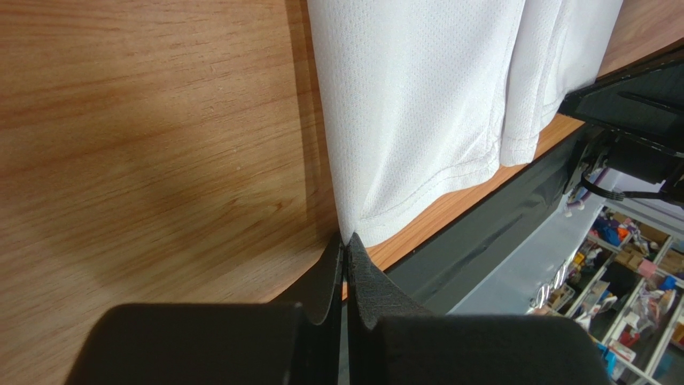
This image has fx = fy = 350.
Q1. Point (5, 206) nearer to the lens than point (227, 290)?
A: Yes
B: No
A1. A

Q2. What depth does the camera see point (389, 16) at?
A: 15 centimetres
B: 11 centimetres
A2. B

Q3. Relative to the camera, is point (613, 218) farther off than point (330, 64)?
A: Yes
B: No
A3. A

